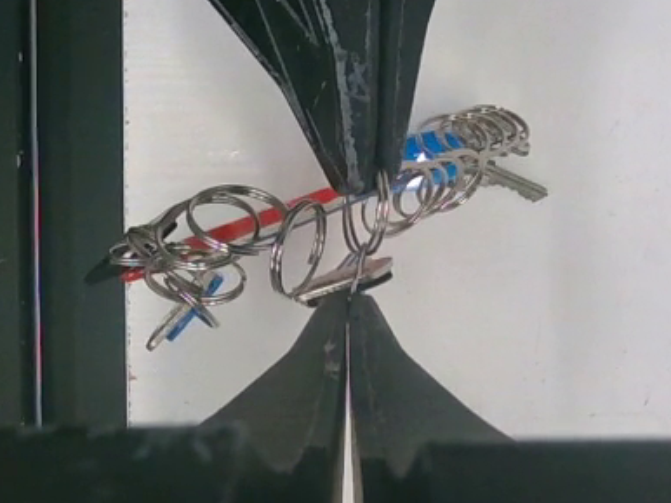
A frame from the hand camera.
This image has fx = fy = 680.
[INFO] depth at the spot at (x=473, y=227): 11.5 inches
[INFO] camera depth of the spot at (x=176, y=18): 10.8 inches
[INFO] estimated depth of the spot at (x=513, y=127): 11.2 inches
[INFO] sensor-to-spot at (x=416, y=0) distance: 4.9 inches
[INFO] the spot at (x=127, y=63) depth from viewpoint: 10.7 inches
